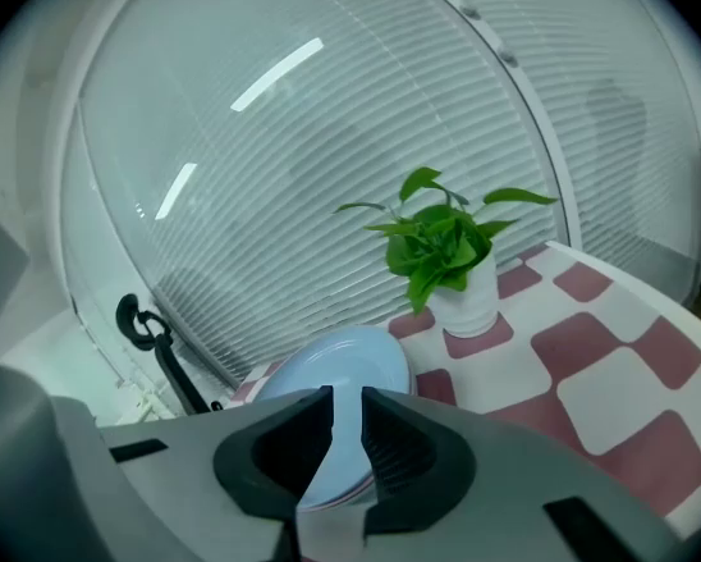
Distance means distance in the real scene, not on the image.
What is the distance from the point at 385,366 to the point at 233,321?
477mm

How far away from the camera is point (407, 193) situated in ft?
0.766

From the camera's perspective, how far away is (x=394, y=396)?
0.291 ft

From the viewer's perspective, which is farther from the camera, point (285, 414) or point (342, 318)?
point (342, 318)

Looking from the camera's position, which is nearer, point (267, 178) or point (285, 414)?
point (285, 414)

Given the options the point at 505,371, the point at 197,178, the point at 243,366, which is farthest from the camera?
the point at 243,366

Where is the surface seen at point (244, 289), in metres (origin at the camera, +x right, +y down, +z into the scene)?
(-0.266, 0.021, 0.450)

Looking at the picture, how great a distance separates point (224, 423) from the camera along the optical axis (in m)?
0.054

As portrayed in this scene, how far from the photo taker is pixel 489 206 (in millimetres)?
293

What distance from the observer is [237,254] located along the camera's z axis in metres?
0.414

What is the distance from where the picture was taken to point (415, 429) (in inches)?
2.29

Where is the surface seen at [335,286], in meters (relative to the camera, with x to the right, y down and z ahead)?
(-0.031, 0.011, 0.403)

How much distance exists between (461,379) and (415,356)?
0.077m

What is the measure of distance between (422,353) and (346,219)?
0.259m

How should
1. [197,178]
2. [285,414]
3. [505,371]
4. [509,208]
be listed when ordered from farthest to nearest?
[197,178], [509,208], [505,371], [285,414]

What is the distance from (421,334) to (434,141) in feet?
1.042

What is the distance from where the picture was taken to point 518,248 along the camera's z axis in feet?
0.987

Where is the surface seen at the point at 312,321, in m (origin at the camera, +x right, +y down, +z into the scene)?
(-0.090, 0.098, 0.450)

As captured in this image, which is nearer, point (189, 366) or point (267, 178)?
point (267, 178)

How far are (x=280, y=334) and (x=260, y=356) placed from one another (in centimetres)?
14.1

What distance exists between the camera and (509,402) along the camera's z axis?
0.127m

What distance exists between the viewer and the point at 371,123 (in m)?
0.278

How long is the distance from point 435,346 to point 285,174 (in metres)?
0.385
